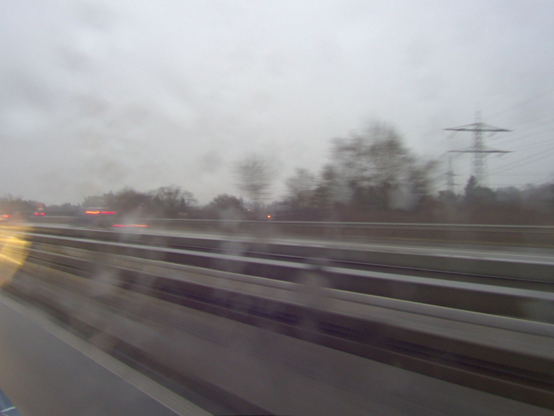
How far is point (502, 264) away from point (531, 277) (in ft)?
0.89

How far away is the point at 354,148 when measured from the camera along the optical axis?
3811cm

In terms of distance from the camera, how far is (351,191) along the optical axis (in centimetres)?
3994

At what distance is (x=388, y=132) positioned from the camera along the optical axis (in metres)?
39.1

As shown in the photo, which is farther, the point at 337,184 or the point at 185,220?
the point at 337,184

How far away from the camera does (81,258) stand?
9.45 metres

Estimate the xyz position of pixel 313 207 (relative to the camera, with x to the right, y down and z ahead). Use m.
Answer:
(2.49, 0.00, 24.01)

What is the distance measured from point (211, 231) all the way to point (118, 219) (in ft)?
22.6

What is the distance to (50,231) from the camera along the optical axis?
34.3 ft

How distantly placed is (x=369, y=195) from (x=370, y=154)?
689cm

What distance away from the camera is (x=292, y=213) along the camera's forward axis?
2441 centimetres

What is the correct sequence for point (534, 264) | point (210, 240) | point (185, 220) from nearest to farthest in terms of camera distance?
point (534, 264) → point (210, 240) → point (185, 220)

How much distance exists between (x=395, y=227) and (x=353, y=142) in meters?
23.7

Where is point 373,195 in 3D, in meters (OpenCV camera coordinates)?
(11.10, -1.46, 40.93)

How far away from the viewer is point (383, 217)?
21231 mm

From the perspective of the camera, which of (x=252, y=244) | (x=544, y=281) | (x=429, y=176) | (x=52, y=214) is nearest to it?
(x=544, y=281)

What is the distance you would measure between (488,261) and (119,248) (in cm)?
799

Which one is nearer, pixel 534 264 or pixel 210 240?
pixel 534 264

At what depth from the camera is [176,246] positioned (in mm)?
6872

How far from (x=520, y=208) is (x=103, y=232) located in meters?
18.5

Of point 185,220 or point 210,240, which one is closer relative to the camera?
point 210,240

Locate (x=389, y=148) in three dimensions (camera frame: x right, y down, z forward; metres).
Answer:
(11.57, -5.95, 36.59)

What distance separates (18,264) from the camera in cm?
889
